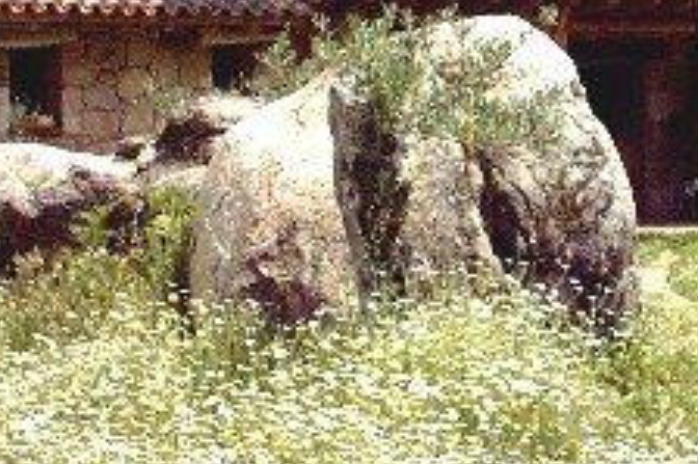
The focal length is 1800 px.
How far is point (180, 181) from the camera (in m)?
10.340
